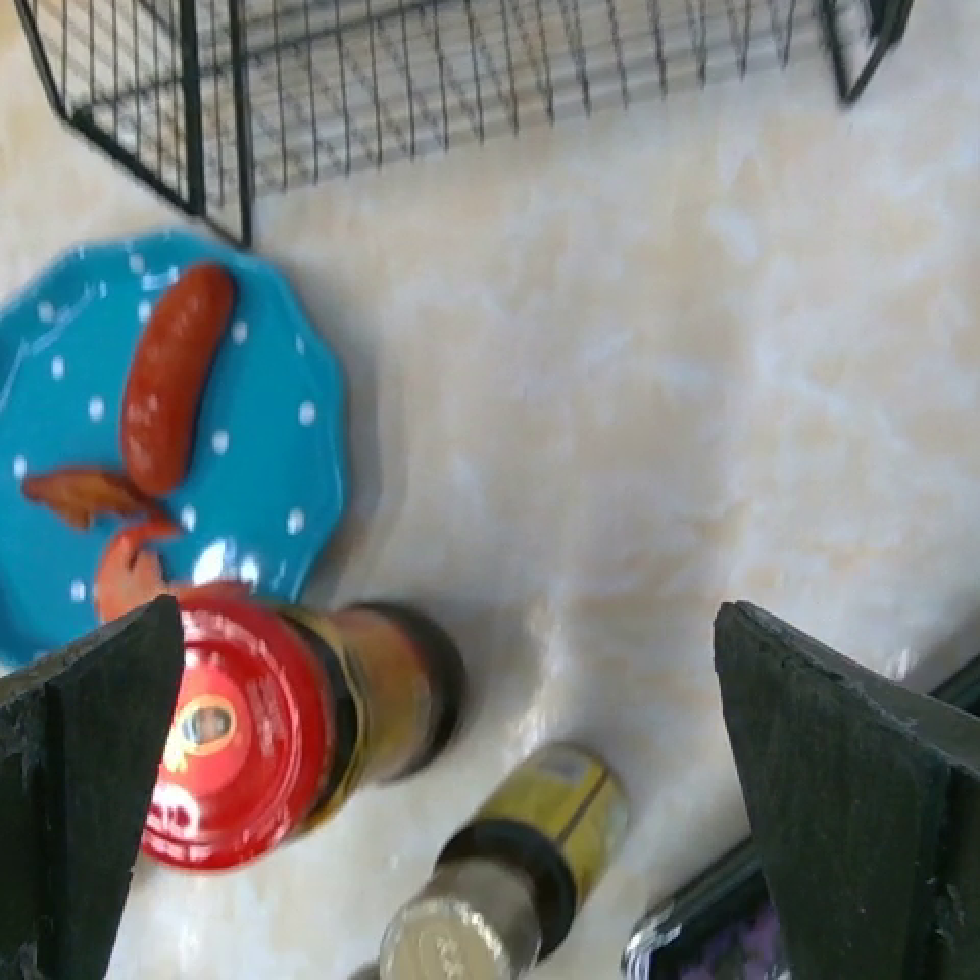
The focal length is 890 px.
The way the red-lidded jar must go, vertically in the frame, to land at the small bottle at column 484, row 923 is down.
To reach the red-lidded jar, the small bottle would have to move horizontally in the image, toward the left.
